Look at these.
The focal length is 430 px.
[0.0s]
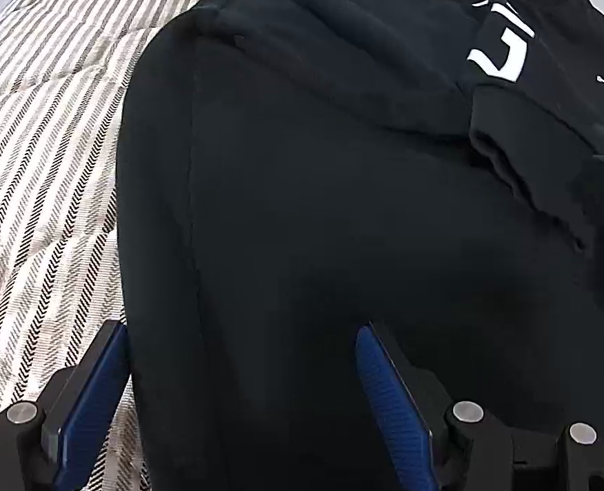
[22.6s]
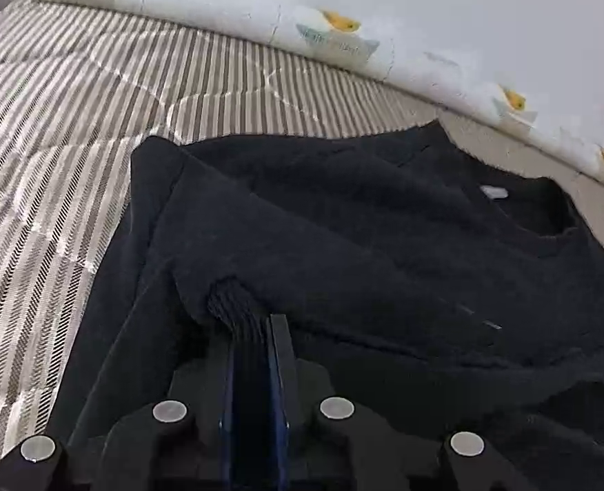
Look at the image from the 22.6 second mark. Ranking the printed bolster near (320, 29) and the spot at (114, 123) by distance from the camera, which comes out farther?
the printed bolster near (320, 29)
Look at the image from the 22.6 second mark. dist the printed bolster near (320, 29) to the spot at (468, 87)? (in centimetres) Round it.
approximately 18 centimetres
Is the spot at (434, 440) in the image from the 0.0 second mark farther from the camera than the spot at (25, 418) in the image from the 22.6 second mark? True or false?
false
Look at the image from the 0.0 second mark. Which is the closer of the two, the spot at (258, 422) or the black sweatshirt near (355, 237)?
the spot at (258, 422)
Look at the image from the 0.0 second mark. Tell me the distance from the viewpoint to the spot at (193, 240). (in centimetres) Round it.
approximately 15 centimetres
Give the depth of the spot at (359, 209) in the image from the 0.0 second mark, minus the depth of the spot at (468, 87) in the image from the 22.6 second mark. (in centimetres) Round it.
-26 centimetres
